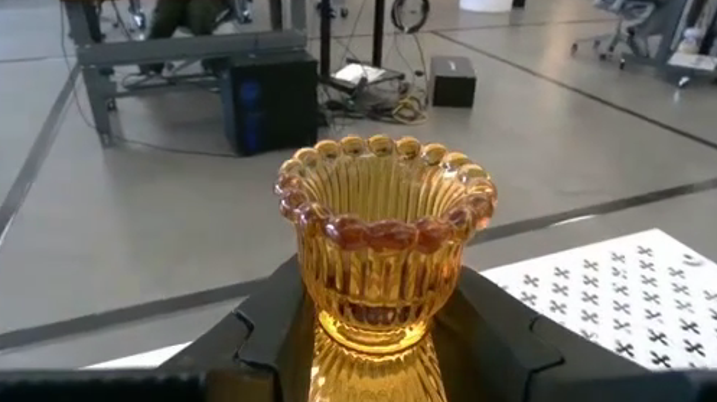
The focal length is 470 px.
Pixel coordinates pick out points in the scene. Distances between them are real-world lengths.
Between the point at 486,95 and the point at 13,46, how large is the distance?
4.22 metres

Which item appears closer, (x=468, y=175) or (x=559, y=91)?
(x=468, y=175)

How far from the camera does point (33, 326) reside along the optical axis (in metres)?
1.41

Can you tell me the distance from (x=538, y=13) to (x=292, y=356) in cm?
626.7

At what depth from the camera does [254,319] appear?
0.07m

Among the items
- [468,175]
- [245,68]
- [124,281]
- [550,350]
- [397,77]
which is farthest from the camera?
[397,77]

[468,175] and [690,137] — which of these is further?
[690,137]

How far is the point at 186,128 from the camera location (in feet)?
8.94

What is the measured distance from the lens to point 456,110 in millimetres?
3116

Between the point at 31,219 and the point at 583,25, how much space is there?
5456 millimetres

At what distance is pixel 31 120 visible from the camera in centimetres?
277.3

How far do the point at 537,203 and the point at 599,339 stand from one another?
83.34 inches

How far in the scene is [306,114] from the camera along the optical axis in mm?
2466

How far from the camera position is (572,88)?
3.53 metres

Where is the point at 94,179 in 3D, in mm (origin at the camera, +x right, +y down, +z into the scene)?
(-1294, -106, 2201)

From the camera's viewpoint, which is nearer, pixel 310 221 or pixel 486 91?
pixel 310 221

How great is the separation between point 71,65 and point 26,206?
2.29 metres

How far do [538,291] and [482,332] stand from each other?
13.1 cm

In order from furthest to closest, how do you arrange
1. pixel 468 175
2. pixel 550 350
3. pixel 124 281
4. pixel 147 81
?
pixel 147 81 > pixel 124 281 > pixel 468 175 > pixel 550 350

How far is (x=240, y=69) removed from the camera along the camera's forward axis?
221.6 centimetres

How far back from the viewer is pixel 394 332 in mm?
89

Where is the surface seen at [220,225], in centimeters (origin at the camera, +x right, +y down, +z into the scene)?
(-57.6, 10.2, 191.2)

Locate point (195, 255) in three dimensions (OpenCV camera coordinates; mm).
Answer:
(-620, 208, 1741)
